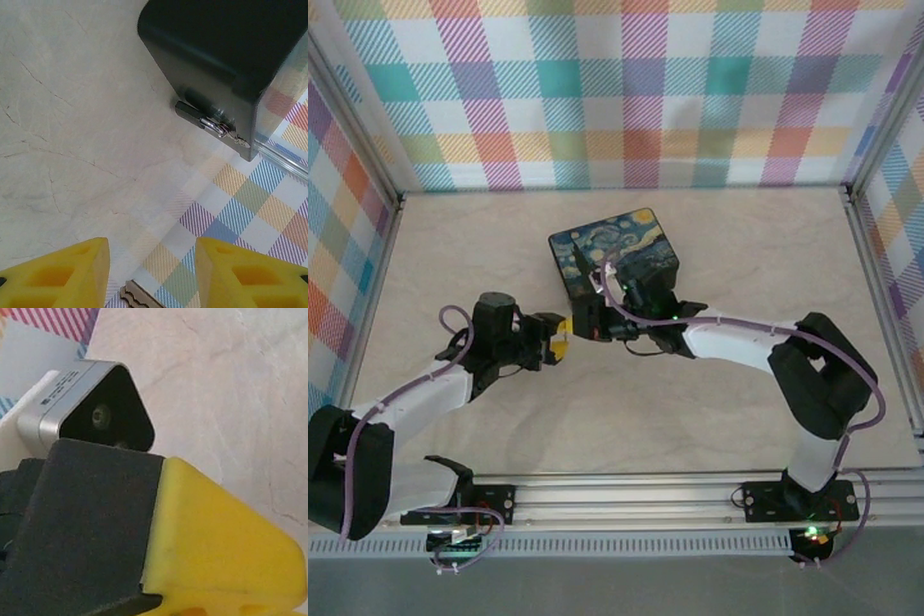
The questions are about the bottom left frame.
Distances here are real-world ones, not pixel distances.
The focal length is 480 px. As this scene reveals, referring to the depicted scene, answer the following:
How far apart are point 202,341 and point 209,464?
0.09 m

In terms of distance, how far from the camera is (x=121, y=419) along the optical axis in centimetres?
18.0

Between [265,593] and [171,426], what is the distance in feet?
0.88

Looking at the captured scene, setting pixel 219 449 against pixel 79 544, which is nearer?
pixel 79 544

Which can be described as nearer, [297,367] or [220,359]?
[297,367]

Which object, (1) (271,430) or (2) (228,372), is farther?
(2) (228,372)

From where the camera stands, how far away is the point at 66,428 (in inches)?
6.29

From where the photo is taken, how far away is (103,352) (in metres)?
0.49

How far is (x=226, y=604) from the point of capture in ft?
0.30

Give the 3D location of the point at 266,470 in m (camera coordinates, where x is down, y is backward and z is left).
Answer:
(0.005, -0.267, -0.064)

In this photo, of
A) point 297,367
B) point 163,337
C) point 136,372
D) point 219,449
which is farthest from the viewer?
point 136,372

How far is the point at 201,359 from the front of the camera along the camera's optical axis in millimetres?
341

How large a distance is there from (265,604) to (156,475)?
0.115 feet

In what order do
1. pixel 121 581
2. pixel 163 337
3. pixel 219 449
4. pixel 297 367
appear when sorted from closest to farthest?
pixel 121 581 → pixel 297 367 → pixel 219 449 → pixel 163 337

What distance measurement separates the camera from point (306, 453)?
245 millimetres

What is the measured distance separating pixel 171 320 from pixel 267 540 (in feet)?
1.02

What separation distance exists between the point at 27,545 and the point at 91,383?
0.271 feet

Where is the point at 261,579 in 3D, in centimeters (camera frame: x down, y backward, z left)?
(2.4, -9.4, -2.2)

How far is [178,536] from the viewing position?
3.55 inches

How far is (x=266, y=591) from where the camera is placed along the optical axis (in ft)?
0.31

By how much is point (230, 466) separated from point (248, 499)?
1.09 inches

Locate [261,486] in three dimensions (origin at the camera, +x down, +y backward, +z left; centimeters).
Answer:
(1.4, -26.8, -6.1)

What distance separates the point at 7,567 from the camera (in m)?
0.10
